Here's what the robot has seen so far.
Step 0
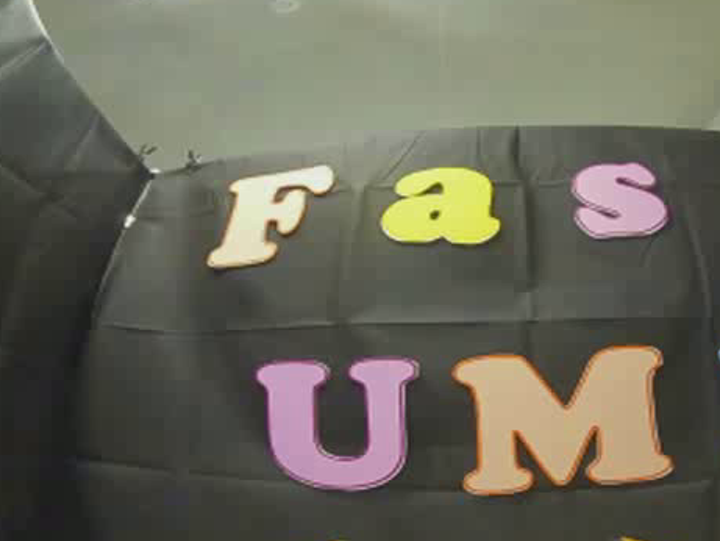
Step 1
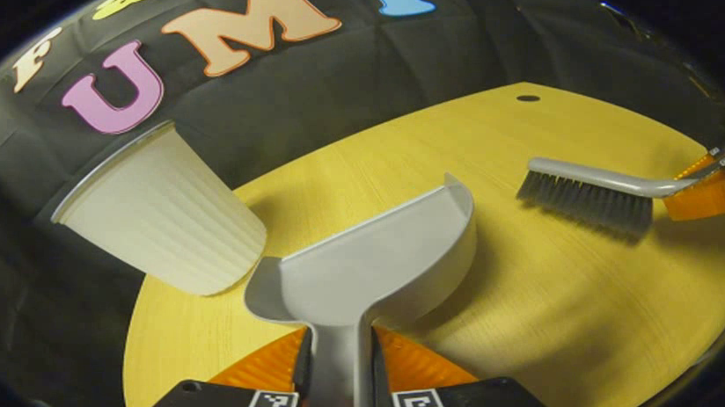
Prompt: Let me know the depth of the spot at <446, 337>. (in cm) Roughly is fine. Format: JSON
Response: {"result_cm": 18}

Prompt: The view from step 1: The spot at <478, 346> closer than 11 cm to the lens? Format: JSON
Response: {"result": false}

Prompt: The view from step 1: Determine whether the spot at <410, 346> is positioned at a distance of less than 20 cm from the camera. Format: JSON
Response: {"result": true}

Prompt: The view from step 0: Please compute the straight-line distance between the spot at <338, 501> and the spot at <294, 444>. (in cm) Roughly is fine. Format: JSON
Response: {"result_cm": 11}

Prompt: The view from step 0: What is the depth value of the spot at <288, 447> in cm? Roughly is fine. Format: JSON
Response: {"result_cm": 65}

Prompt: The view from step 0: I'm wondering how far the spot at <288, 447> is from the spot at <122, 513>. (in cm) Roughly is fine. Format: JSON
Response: {"result_cm": 36}

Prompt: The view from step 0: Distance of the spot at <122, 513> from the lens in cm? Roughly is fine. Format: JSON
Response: {"result_cm": 68}

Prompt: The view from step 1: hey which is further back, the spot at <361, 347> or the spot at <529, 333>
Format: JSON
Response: {"result": "spot at <529, 333>"}

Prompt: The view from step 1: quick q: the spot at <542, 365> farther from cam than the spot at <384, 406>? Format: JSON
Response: {"result": true}

